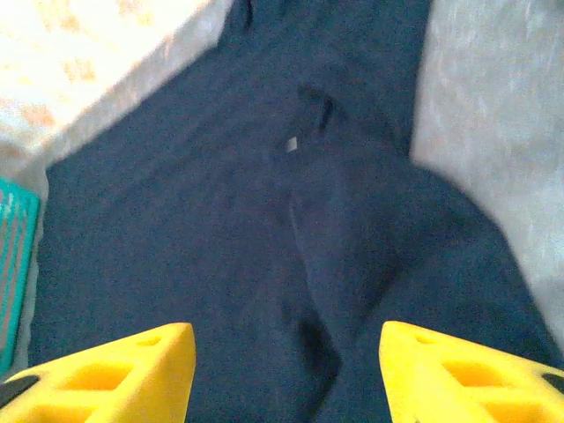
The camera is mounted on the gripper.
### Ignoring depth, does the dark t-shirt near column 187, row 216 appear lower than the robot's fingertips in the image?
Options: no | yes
no

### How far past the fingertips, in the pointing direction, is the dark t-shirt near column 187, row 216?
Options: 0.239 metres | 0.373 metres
0.239 metres

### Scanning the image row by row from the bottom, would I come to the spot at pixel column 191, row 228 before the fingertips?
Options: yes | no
no

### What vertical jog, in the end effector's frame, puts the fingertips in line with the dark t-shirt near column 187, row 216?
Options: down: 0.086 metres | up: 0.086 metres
down: 0.086 metres

